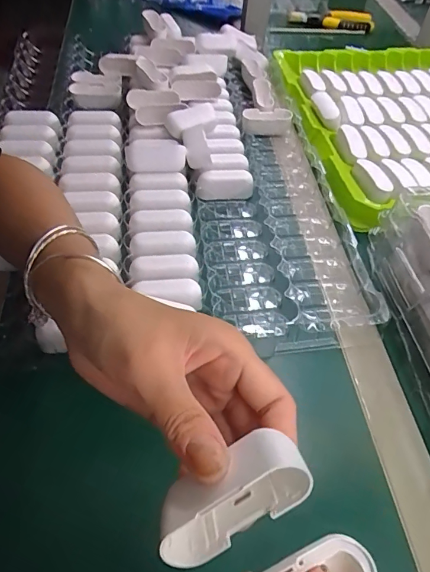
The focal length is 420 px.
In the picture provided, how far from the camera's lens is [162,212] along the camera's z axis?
42.8 centimetres

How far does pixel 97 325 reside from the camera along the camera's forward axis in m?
0.204

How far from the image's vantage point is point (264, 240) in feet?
1.478

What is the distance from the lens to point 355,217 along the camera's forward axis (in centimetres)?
47.0

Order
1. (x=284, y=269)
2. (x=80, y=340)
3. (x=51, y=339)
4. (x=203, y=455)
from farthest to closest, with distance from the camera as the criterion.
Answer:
1. (x=284, y=269)
2. (x=51, y=339)
3. (x=80, y=340)
4. (x=203, y=455)

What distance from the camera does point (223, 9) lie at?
0.813 meters

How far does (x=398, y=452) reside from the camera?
322mm

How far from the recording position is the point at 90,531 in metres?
0.288

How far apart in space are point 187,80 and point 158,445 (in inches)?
18.45

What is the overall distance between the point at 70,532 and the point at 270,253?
11.76 inches

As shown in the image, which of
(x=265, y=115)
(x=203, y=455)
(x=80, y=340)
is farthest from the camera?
(x=265, y=115)

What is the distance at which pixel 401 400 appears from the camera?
0.348 metres

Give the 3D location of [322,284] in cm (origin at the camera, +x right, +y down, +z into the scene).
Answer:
(10.7, -0.1, 41.3)

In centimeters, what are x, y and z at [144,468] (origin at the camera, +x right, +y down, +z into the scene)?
(-5.2, 13.3, 30.4)

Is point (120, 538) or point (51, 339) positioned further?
point (51, 339)

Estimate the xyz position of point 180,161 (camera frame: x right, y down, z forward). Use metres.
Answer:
(-0.038, -0.139, 0.468)

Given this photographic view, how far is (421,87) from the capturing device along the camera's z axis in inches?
24.24

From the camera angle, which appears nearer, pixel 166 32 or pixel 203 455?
pixel 203 455

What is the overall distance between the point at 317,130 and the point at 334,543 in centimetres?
51.2

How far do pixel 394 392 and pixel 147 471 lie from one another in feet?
0.696

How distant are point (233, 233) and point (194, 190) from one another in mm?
66

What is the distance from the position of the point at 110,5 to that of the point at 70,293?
81.8 centimetres
